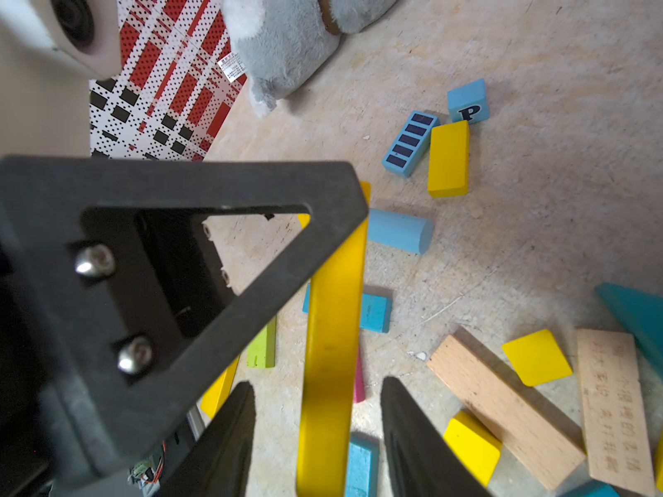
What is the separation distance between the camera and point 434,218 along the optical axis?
26.0cm

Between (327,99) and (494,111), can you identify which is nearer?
(494,111)

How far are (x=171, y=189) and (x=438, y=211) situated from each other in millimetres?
241

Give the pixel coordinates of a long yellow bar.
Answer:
[332, 322]

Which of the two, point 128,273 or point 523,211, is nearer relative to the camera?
point 128,273

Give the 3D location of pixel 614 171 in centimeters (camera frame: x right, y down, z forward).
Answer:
(19.4, -5.0, 20.4)

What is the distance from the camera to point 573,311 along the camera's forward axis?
19.7cm

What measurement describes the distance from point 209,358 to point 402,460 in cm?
5.6

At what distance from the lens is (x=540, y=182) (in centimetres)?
22.5

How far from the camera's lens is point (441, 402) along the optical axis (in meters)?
0.22

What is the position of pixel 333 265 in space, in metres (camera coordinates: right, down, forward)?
(0.000, 0.004, 0.080)

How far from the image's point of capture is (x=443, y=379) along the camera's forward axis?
21.3 cm

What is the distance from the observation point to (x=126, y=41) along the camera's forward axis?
0.41 metres

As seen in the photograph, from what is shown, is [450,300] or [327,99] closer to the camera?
[450,300]

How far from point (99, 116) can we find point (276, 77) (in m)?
0.31

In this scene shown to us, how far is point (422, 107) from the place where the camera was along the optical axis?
295 mm

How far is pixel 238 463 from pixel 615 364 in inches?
8.25

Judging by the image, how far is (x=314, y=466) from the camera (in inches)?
3.24
